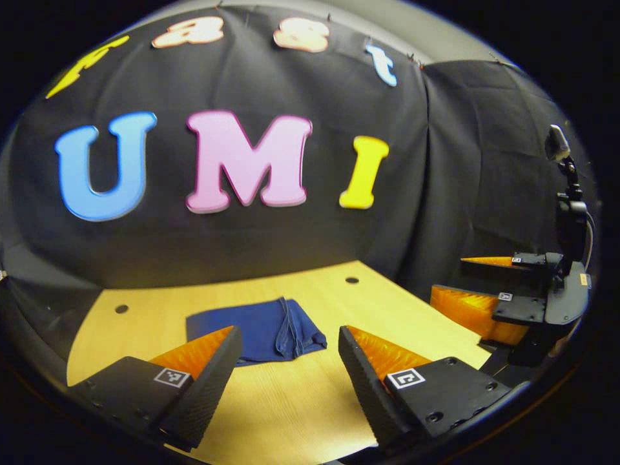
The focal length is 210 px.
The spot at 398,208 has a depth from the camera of 81.6 centimetres.
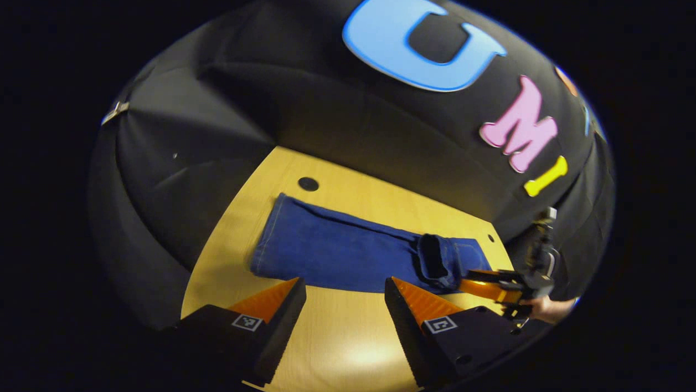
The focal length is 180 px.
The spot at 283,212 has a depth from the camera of 31.9 centimetres.
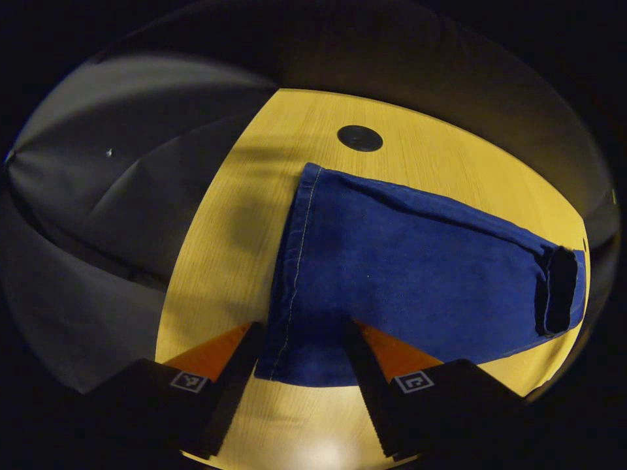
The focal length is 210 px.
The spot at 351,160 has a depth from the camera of 20.7 centimetres.
